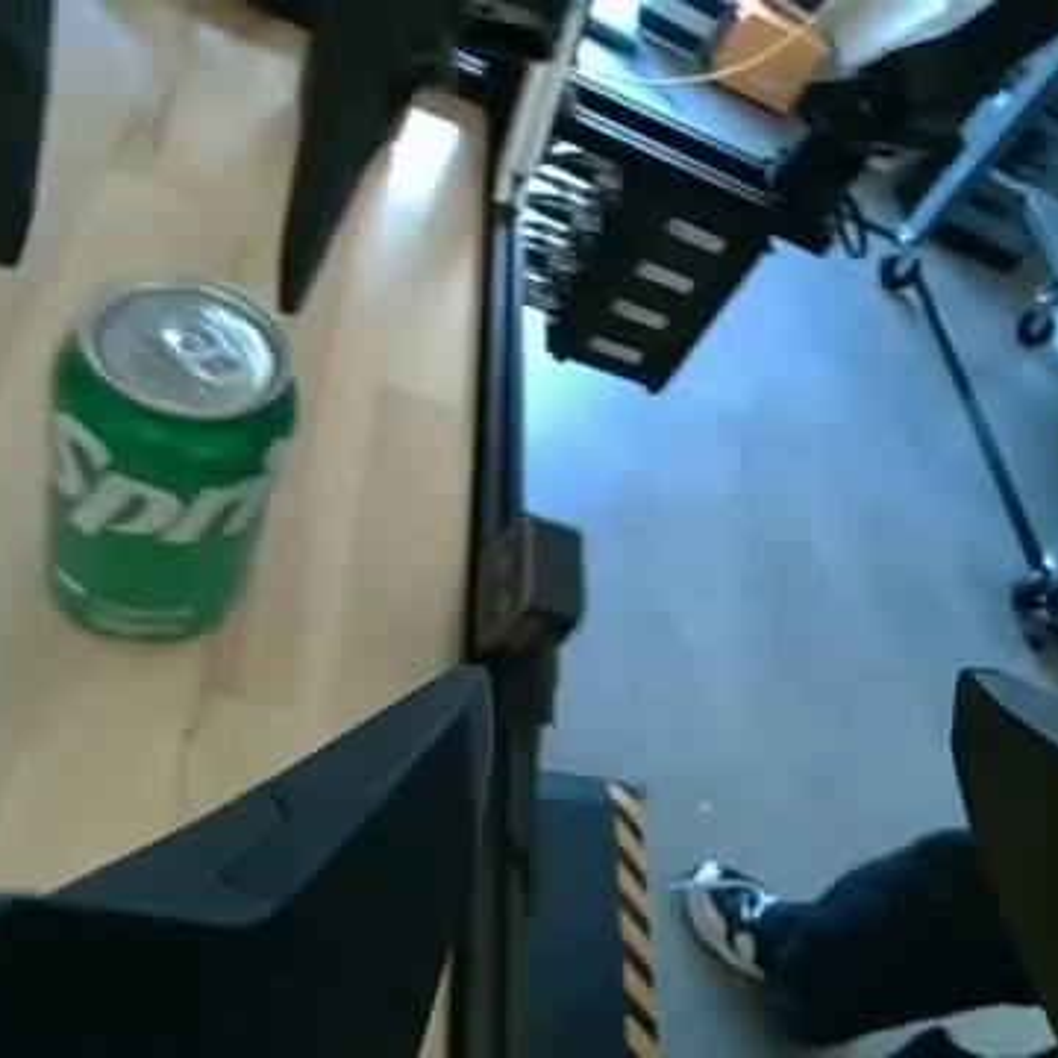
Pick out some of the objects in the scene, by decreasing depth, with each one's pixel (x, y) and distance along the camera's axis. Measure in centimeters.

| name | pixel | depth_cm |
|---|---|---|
| brown cardboard box | [777, 89] | 312.5 |
| black sneaker | [724, 906] | 128.7 |
| green Sprite can | [171, 404] | 24.5 |

